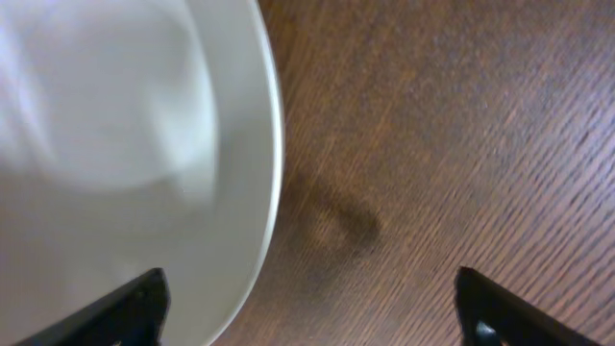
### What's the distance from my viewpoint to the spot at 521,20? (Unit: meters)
0.102

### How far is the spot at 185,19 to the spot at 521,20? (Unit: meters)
0.124

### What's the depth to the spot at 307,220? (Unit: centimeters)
13.7

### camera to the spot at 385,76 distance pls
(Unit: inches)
4.6

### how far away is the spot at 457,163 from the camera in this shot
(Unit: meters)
0.117

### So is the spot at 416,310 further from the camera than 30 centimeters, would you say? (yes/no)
no

